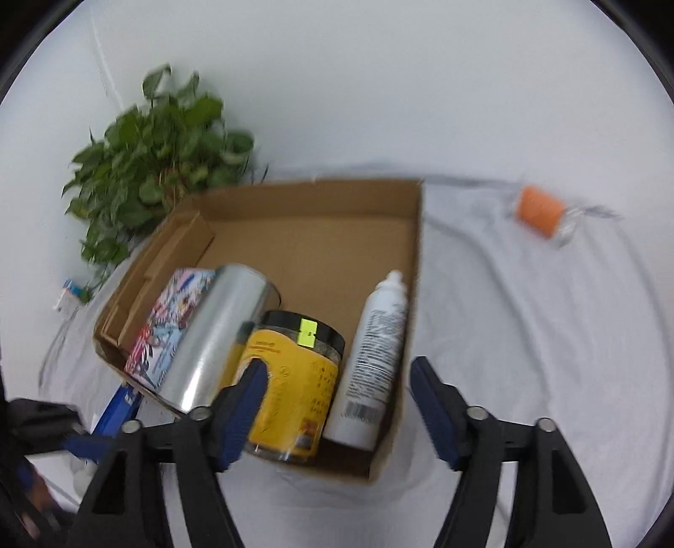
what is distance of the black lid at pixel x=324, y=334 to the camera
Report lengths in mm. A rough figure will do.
201 mm
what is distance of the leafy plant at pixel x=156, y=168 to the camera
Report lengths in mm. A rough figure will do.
368 mm
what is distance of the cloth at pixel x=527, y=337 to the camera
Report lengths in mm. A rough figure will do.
223 mm
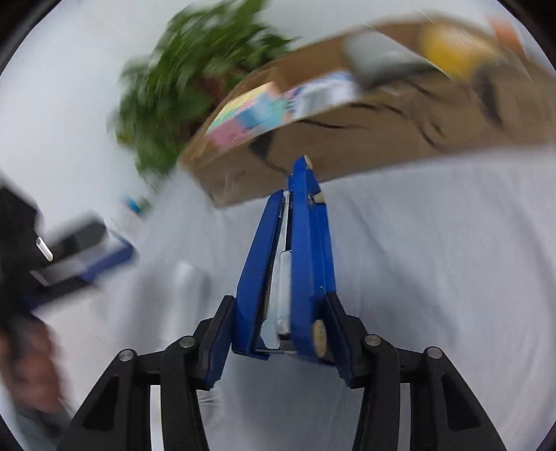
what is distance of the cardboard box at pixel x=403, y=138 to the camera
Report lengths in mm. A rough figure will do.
143 mm
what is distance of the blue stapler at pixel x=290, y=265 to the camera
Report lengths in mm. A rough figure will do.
106 mm
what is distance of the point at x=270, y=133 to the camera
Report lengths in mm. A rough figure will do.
184 mm
